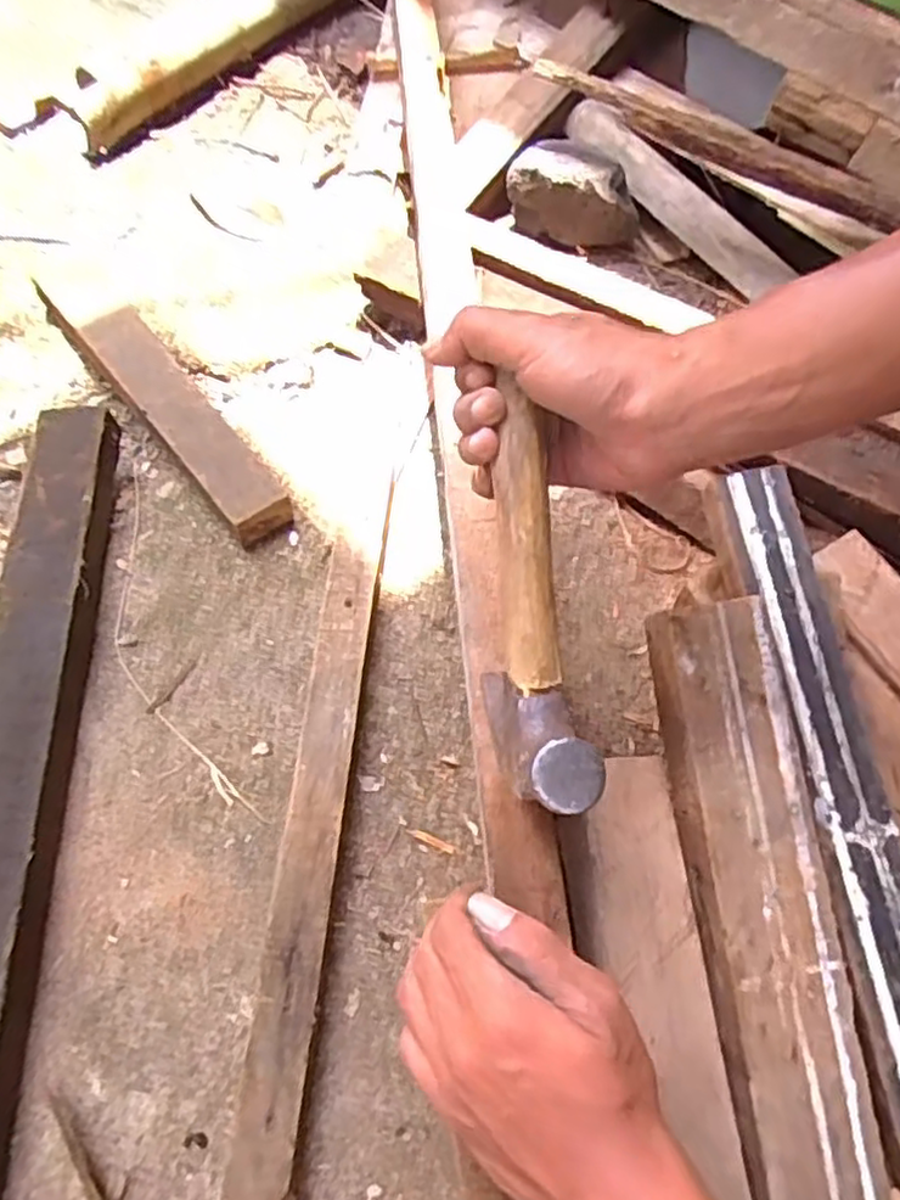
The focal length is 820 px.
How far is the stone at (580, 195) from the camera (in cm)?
76.1
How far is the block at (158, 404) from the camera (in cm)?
65.6
